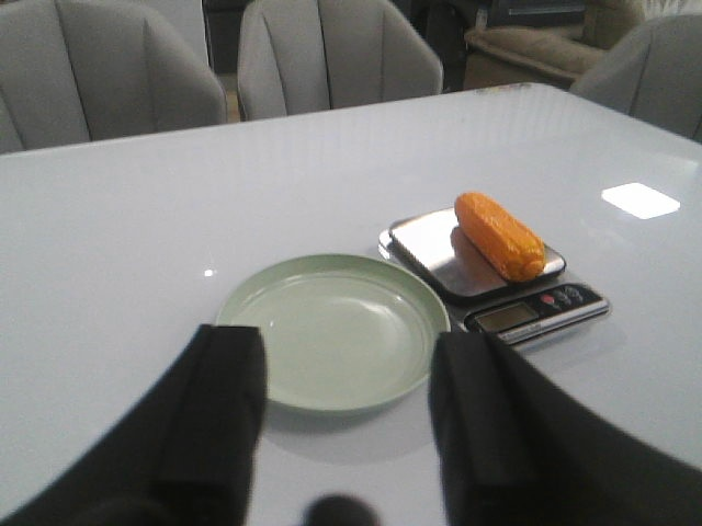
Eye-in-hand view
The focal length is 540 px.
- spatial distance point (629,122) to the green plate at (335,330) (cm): 76
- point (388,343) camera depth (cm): 47
